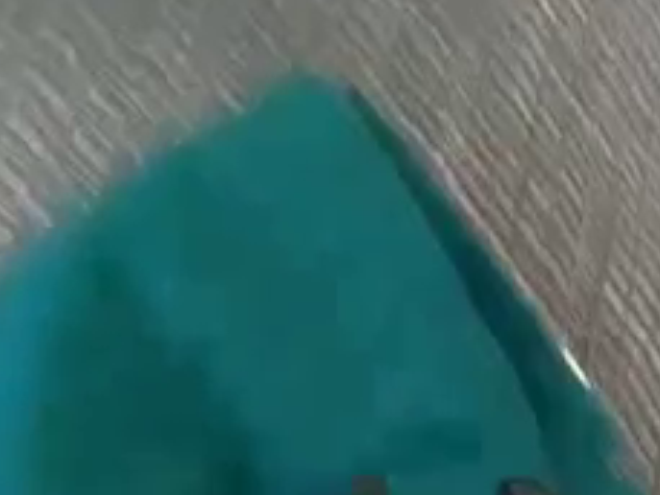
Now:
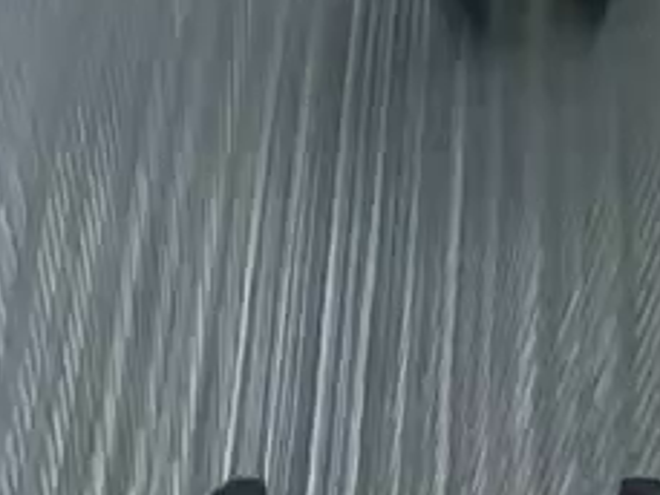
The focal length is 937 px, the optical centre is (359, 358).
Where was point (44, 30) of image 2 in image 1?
out of view
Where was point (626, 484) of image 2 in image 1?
on the gripper
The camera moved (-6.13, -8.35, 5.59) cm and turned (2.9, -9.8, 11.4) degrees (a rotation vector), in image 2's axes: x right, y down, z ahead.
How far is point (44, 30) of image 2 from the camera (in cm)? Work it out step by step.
Same point in image 1: out of view, so can't triangulate
Estimated depth: about 18.0 cm
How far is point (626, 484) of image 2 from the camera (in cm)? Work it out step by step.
Same point in image 1: it moves with the camera, so can't triangulate
Estimated depth: about 11.2 cm
